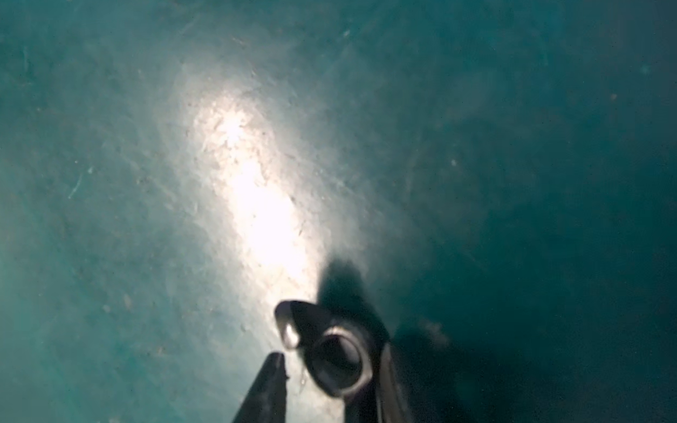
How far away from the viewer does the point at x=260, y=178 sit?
10.4 cm
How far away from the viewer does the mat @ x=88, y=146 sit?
11.9 cm
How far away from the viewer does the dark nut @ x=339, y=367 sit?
9.6 cm
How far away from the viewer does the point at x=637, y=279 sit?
8.3 cm
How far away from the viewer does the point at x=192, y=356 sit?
11.7 cm
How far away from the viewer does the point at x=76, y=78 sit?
11.8 cm
